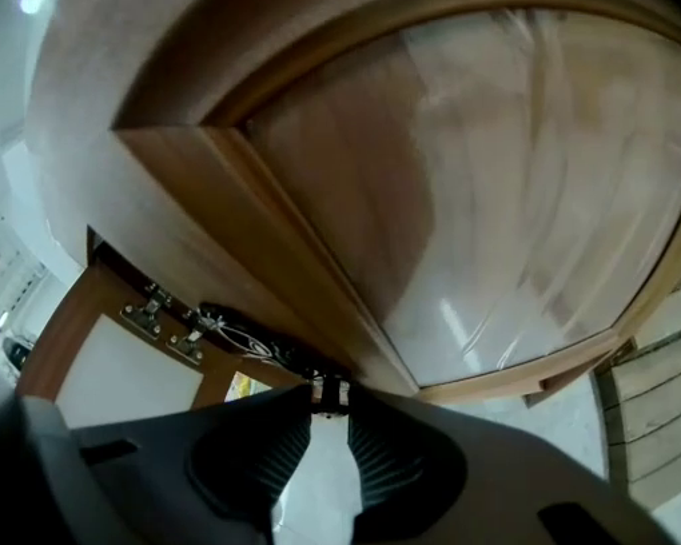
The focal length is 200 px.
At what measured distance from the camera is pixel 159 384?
0.192 meters

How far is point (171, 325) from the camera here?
0.759ft

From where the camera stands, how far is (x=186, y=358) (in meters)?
0.237

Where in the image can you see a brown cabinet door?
(484,183)

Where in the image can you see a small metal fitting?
[329, 390]

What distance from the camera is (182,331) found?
24.2 cm
